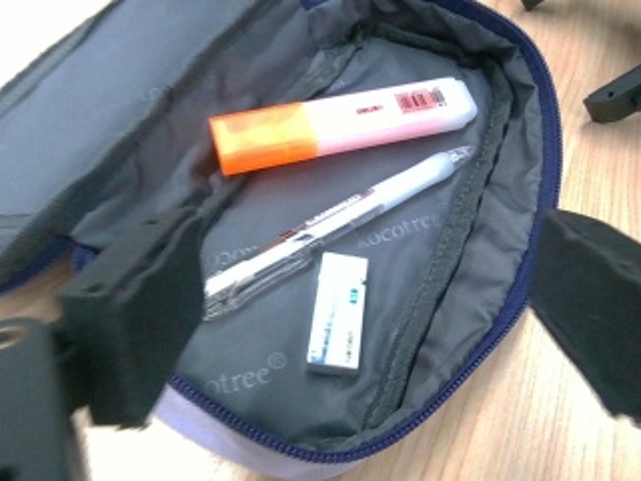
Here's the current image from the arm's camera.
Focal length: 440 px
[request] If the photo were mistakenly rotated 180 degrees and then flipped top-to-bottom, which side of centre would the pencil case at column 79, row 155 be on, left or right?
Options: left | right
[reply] right
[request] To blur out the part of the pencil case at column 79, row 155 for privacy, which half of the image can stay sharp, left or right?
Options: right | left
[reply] right
